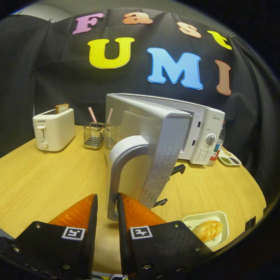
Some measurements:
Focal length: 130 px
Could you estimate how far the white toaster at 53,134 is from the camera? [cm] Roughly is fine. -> 39 centimetres
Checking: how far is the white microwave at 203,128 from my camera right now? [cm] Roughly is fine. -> 40 centimetres
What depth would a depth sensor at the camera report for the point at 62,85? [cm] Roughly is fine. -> 69 centimetres
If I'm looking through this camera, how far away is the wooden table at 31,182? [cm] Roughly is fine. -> 24 centimetres
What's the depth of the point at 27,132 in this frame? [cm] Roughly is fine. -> 67 centimetres
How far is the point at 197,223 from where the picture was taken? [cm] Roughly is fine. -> 21 centimetres
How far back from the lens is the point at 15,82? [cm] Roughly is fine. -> 44 centimetres
